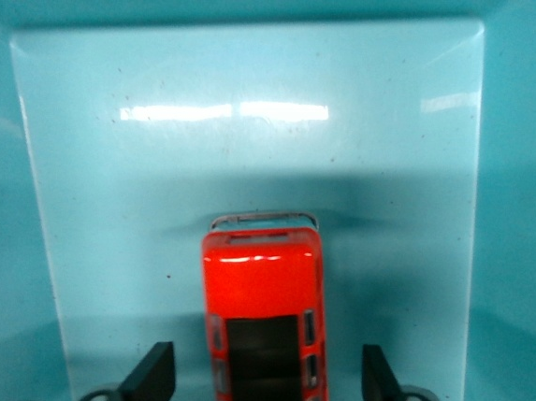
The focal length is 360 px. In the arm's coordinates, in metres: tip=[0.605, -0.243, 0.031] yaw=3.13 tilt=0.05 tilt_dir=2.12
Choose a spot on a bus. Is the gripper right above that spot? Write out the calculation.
Bus: at (264, 298)
Where the gripper would land: (271, 357)
Offset right in the image ≈ -0.001 m
Offset up in the image ≈ 0.037 m
Image right, in the arm's axes = (cos(yaw), sin(yaw)) = (cos(3.13), sin(3.13)) = (-1.000, 0.012)
Image up, in the arm's axes = (-sin(yaw), cos(yaw)) = (-0.012, -1.000)
Move = offset right × image right + offset up × image up = -0.001 × (-1.000, 0.012) + 0.037 × (-0.012, -1.000) = (0.001, -0.037) m
New position = tip + move = (0.605, -0.243) + (0.001, -0.037) = (0.606, -0.280) m
Length of the move = √(0.001² + (-0.037)²) = 0.037 m
Lined up (within 0.02 m)? 0.037 ≥ 0.02, so no
